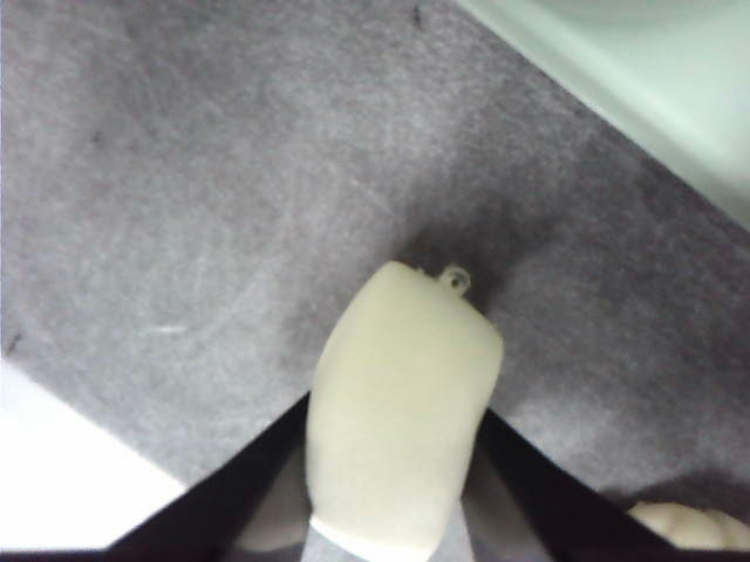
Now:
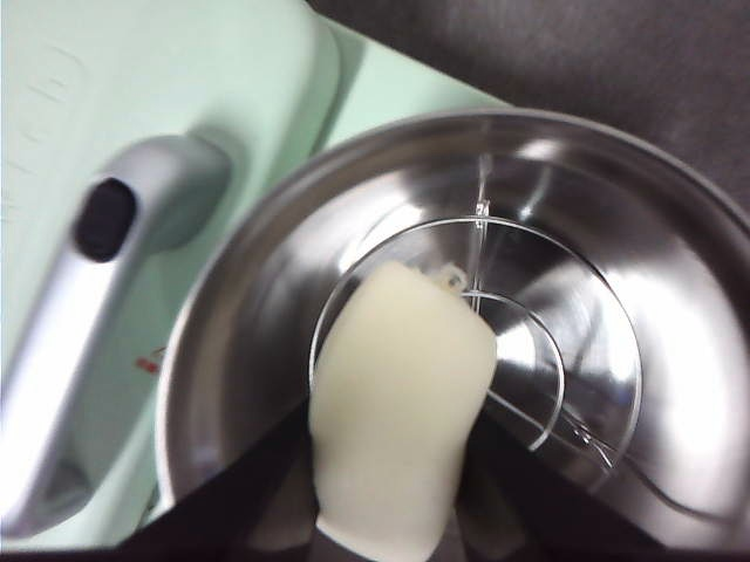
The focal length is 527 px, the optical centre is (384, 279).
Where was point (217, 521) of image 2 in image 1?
on the gripper
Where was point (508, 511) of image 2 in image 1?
on the gripper
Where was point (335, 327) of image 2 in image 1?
moved
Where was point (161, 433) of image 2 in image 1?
out of view
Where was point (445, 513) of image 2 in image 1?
moved
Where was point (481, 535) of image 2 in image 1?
on the gripper
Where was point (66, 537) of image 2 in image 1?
out of view
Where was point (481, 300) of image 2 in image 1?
out of view
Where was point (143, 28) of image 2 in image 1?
out of view
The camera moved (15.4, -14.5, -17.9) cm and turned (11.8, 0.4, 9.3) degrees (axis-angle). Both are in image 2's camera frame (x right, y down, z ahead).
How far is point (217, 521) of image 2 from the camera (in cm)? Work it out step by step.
In image 1: it moves with the camera, so can't triangulate
Depth by eye: about 7.2 cm
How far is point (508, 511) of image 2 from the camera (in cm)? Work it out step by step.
In image 1: it moves with the camera, so can't triangulate
Depth by eye: about 7.7 cm
